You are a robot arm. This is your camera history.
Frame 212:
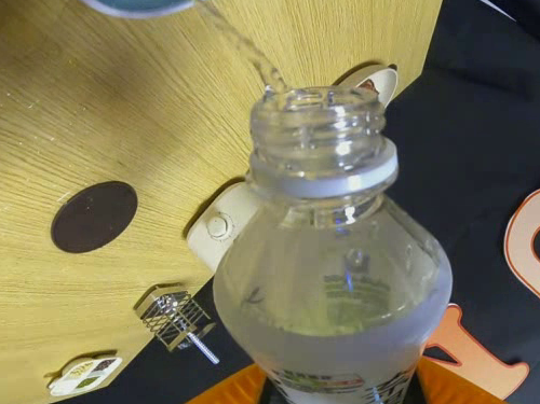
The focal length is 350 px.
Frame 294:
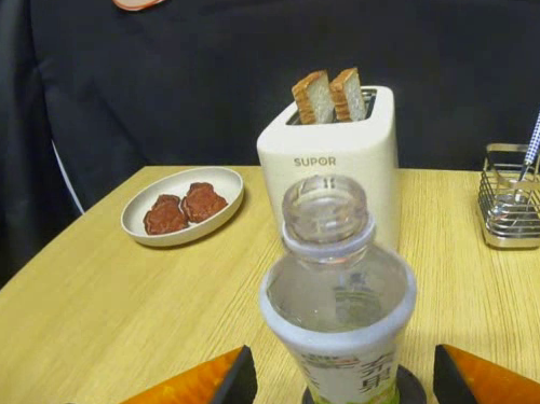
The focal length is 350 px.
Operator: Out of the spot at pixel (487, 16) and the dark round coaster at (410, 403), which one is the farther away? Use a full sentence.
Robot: As for the spot at pixel (487, 16) and the dark round coaster at (410, 403), the farther away is the spot at pixel (487, 16).
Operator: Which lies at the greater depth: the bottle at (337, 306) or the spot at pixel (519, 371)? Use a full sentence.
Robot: Between the bottle at (337, 306) and the spot at pixel (519, 371), the more distant from the lens is the spot at pixel (519, 371).
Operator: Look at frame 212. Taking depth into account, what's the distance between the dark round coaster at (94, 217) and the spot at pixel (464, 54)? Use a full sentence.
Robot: The spot at pixel (464, 54) lies at a distance from the dark round coaster at (94, 217) of about 95.2 centimetres.
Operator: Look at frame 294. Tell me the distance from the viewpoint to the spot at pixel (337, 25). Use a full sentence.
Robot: Looking through the camera, the spot at pixel (337, 25) is about 46.4 centimetres away.
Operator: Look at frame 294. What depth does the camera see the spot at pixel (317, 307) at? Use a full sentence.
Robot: The z-distance from the camera to the spot at pixel (317, 307) is 11.3 centimetres.
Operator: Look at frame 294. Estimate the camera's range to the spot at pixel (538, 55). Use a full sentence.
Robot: The spot at pixel (538, 55) sits 34.1 centimetres from the camera.
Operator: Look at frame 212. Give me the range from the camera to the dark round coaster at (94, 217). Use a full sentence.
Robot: The estimated depth of the dark round coaster at (94, 217) from the camera is 36.0 centimetres.
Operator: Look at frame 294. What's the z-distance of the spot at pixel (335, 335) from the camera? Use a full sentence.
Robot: From where the picture was taken, the spot at pixel (335, 335) is about 10.8 centimetres away.
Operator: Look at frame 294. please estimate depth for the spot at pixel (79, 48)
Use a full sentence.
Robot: The spot at pixel (79, 48) is at a depth of 77.7 centimetres.
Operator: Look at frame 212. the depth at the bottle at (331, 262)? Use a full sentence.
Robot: Along the camera's viewing axis, the bottle at (331, 262) is 7.6 centimetres out.
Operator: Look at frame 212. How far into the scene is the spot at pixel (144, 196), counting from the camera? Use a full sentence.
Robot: Relative to the camera, the spot at pixel (144, 196) sits at a depth of 40.1 centimetres.
